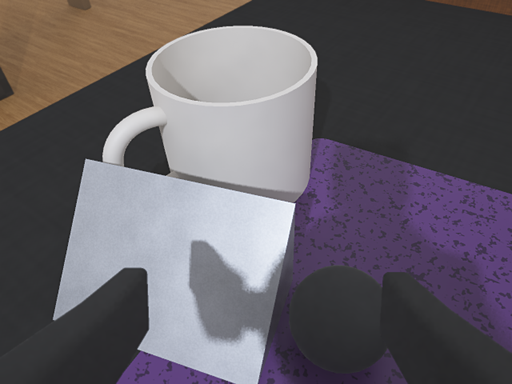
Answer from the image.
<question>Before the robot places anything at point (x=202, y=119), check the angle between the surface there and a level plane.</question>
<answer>90 deg</answer>
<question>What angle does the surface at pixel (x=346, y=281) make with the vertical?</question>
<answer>80 deg</answer>
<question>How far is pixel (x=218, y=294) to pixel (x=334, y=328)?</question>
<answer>5.3 centimeters</answer>
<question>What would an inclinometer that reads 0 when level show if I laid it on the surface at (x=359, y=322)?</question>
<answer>37 deg</answer>
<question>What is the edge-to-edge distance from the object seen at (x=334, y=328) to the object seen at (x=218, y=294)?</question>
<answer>0.6 centimeters</answer>
